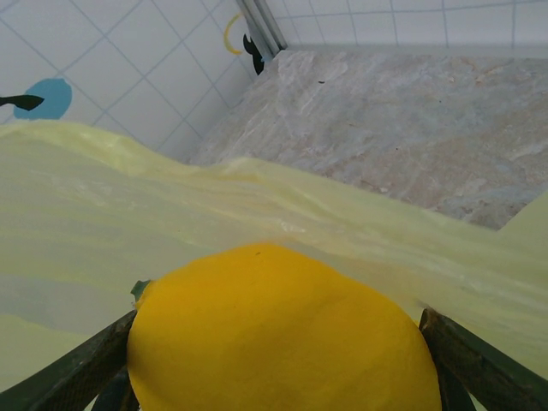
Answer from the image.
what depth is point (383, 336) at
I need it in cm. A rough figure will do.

Close to 8 cm.

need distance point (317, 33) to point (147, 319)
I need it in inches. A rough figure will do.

Straight line: 24 in.

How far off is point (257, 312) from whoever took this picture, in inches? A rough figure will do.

3 in.

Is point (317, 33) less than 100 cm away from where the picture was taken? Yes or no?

Yes

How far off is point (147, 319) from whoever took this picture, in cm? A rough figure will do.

Roughly 8 cm from the viewpoint.

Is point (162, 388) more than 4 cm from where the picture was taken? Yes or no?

Yes

